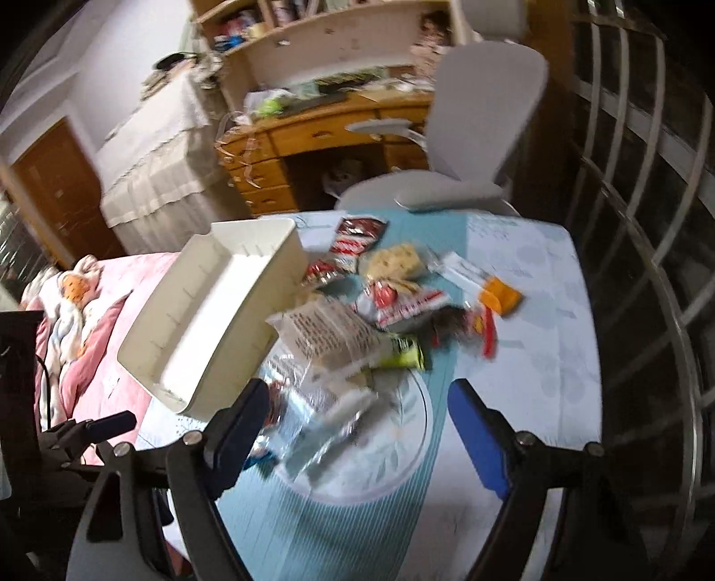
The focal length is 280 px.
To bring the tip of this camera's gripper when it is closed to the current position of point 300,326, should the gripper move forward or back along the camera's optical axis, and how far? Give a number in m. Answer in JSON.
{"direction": "forward", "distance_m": 0.153}

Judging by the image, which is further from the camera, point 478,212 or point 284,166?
point 284,166

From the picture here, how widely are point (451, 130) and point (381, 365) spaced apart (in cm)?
73.4

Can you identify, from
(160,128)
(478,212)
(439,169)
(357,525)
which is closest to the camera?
(357,525)

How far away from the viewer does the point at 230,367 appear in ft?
0.995

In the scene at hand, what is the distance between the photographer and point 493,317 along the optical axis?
32.6 centimetres

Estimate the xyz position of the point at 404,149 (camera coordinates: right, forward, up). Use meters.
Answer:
(0.182, 0.952, 0.633)

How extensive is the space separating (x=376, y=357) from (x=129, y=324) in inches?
36.29

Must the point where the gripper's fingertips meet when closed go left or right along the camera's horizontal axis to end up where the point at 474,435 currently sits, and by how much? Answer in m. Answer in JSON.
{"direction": "right", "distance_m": 0.038}

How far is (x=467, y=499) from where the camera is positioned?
0.699 ft

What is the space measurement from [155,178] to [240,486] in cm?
171.1

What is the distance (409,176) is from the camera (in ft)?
2.952

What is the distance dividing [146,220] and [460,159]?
1.958 metres

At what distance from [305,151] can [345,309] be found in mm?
1045

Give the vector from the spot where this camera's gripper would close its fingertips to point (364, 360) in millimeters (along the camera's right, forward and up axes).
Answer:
(5, 147, -18)

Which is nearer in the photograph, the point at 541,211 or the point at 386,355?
the point at 386,355

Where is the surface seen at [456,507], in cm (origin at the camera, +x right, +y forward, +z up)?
(10.0, 21.1, -20.4)

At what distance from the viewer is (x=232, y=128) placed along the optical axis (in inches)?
43.30

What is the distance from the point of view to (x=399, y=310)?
292 mm

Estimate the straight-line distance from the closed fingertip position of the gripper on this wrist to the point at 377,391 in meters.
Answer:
0.189

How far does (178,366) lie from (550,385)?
1.833 ft

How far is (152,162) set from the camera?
3.693 ft

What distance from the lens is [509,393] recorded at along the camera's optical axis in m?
0.267

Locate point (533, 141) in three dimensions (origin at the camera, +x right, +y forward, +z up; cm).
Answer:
(49.0, 54.6, 46.5)

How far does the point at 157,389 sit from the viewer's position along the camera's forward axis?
1.092ft

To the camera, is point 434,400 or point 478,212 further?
point 478,212

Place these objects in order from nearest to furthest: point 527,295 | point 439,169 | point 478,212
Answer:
1. point 527,295
2. point 478,212
3. point 439,169
